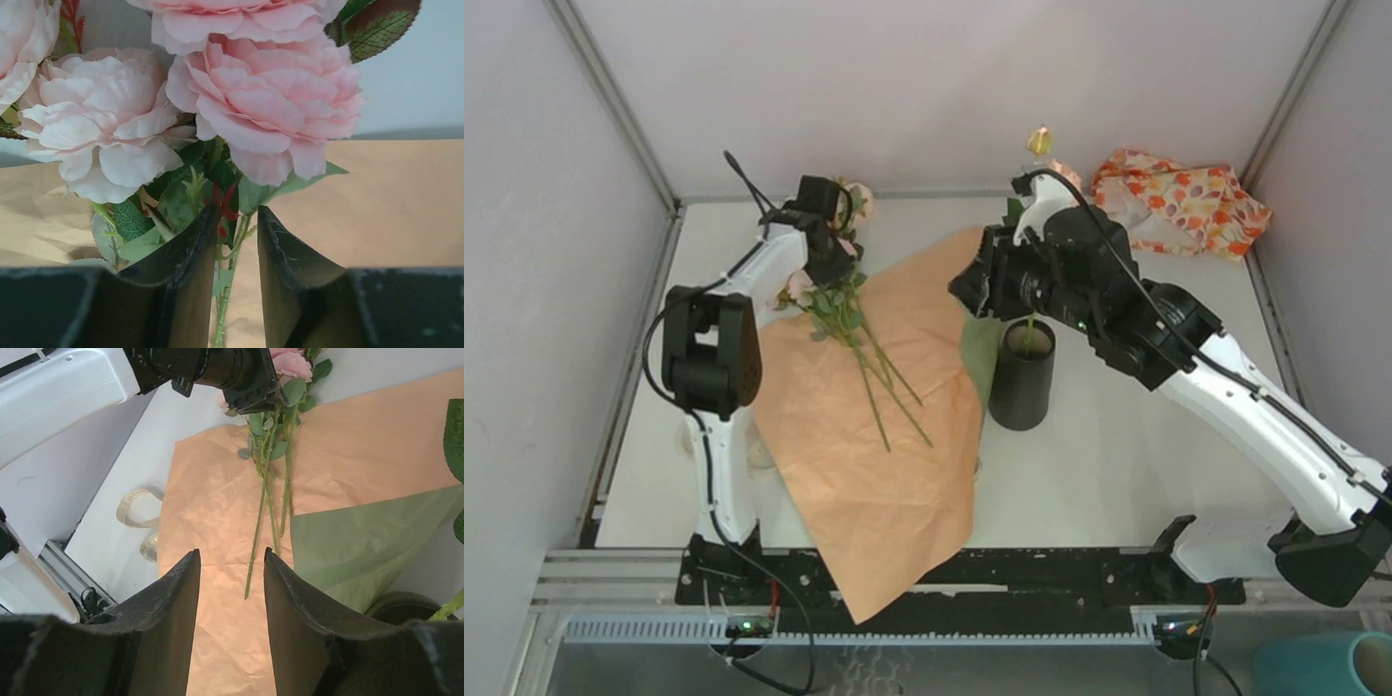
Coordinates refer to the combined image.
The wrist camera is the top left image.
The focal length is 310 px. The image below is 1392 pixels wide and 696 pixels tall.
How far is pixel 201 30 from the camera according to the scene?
0.302 ft

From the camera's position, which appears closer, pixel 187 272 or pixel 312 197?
pixel 187 272

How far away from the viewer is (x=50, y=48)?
0.12m

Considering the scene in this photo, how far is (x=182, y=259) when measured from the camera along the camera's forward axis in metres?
0.08

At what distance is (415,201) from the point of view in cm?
23.7

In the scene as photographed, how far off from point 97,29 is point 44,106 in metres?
0.06

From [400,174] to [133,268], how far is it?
211mm

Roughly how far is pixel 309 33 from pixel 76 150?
0.10 metres

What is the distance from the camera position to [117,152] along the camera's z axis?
0.12m

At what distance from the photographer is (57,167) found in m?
0.17

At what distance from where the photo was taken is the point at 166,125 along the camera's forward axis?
0.433 feet

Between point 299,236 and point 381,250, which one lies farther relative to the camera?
point 381,250

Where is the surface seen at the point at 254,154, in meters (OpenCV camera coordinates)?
(0.007, -0.006, 0.102)

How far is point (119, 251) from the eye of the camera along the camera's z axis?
0.531 feet

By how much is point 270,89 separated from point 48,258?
0.17m

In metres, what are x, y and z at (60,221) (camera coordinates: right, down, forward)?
(-0.098, 0.027, 0.178)

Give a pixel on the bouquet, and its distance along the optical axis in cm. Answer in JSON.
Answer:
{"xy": [264, 101], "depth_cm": 9.8}

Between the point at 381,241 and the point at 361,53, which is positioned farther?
the point at 381,241
